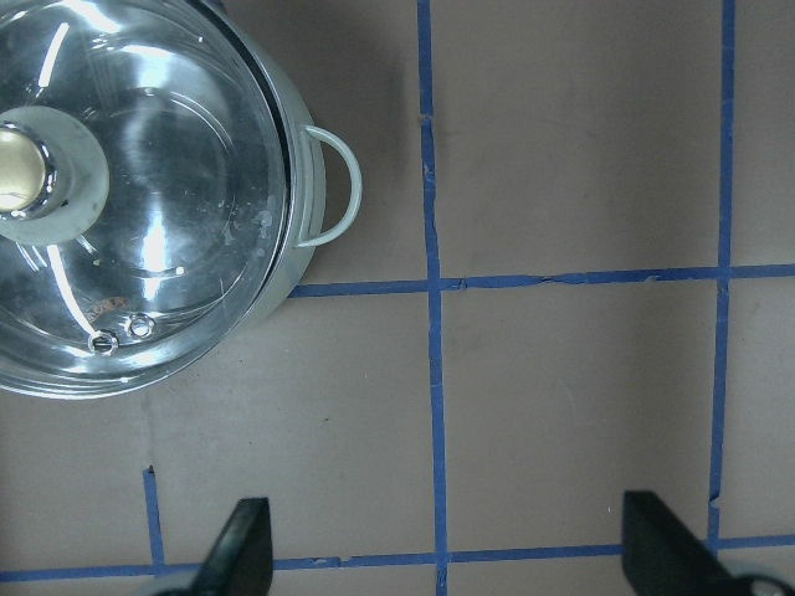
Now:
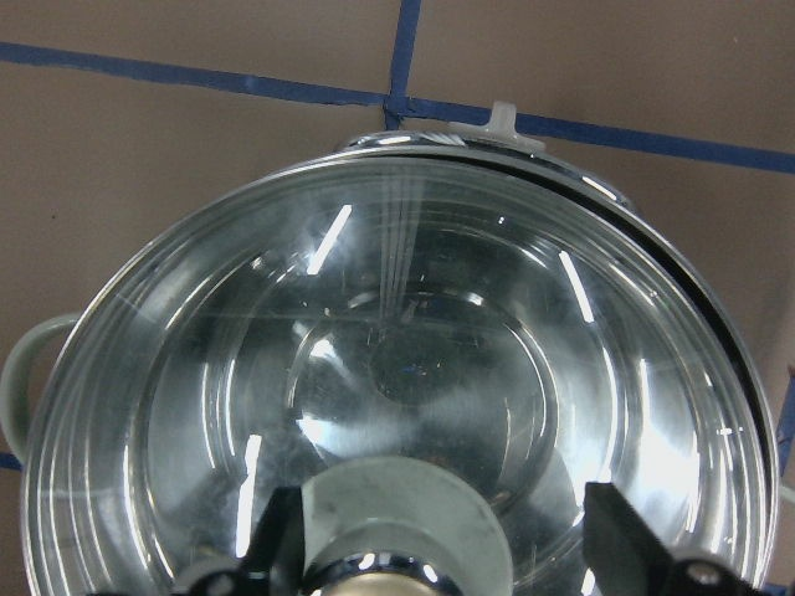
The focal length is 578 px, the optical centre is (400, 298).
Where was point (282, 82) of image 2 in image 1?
out of view
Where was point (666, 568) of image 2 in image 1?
on the gripper
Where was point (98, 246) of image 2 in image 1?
out of view
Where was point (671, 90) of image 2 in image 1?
out of view
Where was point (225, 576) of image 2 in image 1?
on the gripper
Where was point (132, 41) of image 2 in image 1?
out of view
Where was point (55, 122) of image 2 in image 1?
out of view
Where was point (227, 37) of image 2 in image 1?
out of view
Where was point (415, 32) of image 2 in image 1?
out of view
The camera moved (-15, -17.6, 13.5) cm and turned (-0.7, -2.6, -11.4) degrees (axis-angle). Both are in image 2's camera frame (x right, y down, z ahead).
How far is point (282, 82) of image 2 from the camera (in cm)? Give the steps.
Match in image 1: out of view, so can't triangulate
Depth: about 30.7 cm
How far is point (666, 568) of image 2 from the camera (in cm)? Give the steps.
Match in image 1: it moves with the camera, so can't triangulate
Depth: about 10.6 cm
